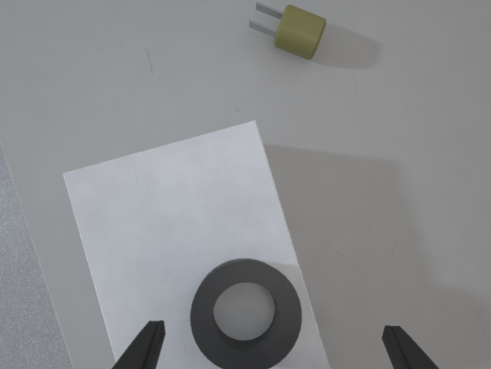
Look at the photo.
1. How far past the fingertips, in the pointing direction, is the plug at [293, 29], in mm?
148 mm
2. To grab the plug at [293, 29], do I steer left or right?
right
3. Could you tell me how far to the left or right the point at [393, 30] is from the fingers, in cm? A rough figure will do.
9 cm right
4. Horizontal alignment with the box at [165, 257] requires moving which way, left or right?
left
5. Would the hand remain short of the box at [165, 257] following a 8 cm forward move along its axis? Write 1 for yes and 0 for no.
0
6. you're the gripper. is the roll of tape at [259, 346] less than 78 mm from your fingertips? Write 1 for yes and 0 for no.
1
